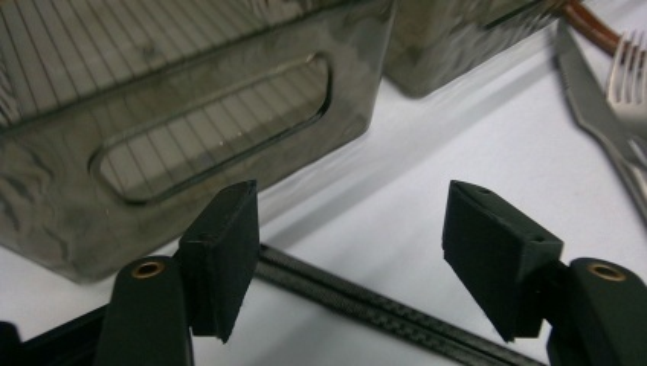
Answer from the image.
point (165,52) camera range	20.9cm.
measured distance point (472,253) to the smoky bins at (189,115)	9.0cm.
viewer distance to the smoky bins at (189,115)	10.1cm.
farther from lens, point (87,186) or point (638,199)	Point (638,199).
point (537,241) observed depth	6.7cm.
